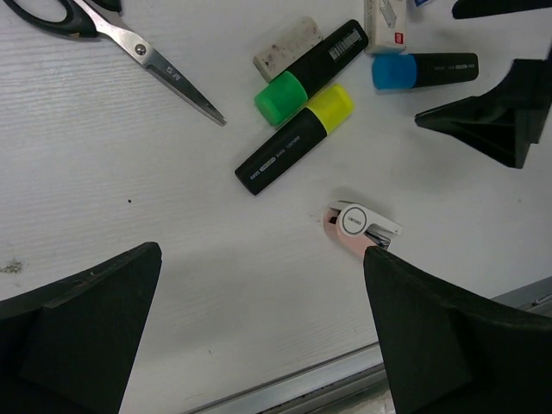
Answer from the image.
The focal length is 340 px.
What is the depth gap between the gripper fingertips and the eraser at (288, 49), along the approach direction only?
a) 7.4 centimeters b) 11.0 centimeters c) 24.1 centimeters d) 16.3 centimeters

d

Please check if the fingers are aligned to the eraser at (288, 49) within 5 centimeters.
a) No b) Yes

b

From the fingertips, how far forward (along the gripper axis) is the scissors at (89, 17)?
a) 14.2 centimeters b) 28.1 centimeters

a

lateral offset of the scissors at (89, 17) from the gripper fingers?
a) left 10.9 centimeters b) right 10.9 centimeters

a

